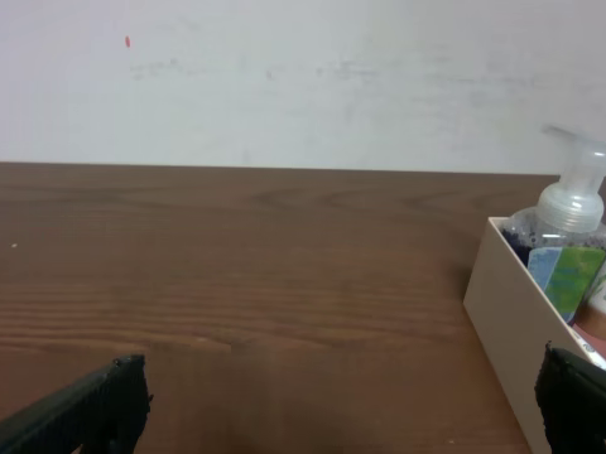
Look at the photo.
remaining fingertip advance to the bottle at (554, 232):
18.8 centimeters
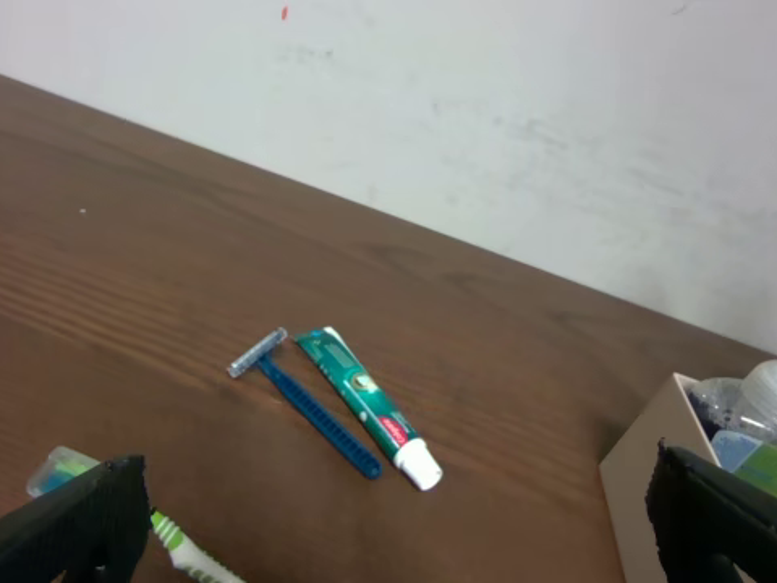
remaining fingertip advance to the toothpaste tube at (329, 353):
23.5 centimeters
